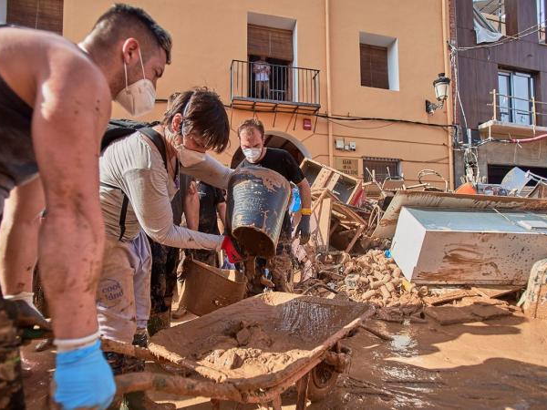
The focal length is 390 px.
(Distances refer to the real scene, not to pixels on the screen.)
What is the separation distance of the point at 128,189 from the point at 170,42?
2.59 feet

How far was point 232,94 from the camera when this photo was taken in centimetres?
965

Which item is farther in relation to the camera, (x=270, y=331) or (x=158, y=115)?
(x=158, y=115)

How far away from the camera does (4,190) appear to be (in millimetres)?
1041

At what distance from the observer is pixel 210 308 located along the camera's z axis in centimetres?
278

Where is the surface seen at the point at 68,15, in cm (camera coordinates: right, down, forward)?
(-464, -428, 864)

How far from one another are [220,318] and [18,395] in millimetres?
1581

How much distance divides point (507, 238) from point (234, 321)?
4.01 m

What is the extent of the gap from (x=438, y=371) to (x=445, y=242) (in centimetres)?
199

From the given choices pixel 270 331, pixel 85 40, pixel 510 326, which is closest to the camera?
pixel 85 40

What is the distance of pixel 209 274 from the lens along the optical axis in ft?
9.01

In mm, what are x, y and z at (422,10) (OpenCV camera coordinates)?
(4452, -5823, 11629)

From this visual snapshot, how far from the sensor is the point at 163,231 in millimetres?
2063

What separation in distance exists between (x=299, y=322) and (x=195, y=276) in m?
0.82

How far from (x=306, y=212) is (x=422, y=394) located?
6.57ft

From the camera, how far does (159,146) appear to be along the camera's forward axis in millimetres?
2066

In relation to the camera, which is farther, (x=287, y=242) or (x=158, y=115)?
(x=158, y=115)

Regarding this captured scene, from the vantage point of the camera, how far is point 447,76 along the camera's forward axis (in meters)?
11.3

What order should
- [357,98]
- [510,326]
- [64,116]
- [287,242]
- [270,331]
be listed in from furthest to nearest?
[357,98] > [510,326] > [287,242] > [270,331] > [64,116]

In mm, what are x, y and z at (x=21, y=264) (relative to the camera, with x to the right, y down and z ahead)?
(-986, 234, 1489)

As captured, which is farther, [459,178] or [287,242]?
[459,178]

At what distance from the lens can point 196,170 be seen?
269 cm

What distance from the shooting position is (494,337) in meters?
4.05
